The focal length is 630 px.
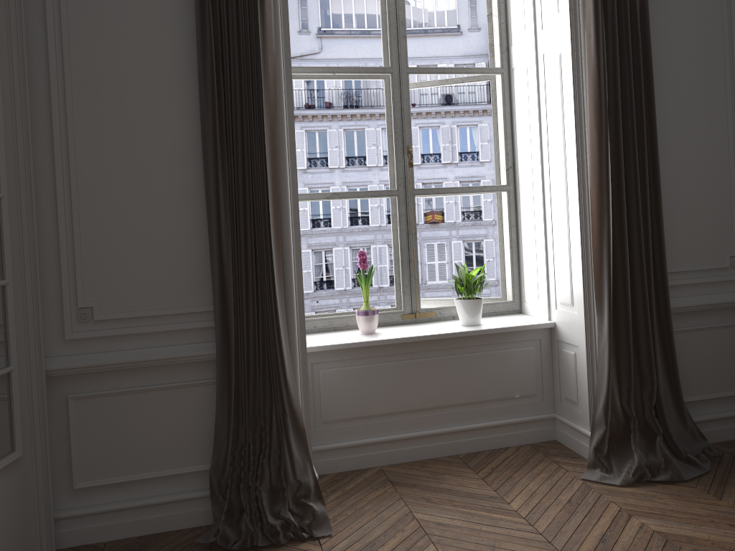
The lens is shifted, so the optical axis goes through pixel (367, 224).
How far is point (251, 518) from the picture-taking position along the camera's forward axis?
2.69 m

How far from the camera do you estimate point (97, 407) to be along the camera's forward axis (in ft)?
9.10

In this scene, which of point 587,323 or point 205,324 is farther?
point 587,323

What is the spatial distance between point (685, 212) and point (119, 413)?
3.07 meters

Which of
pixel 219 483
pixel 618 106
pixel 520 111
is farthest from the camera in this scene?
pixel 520 111

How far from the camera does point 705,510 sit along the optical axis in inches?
108

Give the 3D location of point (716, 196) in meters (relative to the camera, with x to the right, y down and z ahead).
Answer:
(1.96, -0.16, 3.55)

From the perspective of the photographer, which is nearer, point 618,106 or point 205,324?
point 205,324

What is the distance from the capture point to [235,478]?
9.10 ft

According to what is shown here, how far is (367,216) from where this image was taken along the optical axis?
22.0 feet

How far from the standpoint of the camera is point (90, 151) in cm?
278

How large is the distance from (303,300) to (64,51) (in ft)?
4.99

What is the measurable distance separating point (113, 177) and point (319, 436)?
1.69 meters

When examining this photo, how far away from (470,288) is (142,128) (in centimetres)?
199

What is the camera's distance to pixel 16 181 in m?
2.55

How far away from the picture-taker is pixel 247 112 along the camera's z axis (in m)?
2.84

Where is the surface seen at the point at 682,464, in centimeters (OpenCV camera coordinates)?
(157, 120, 316)

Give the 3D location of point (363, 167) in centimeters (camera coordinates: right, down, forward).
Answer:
(-4, -60, 671)

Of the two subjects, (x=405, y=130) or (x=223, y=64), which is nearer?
(x=223, y=64)

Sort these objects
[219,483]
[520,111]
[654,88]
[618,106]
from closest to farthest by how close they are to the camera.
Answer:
1. [219,483]
2. [618,106]
3. [654,88]
4. [520,111]

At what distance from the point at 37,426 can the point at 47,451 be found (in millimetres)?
128

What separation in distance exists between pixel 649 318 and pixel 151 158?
2.55 meters

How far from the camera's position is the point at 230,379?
2.78m
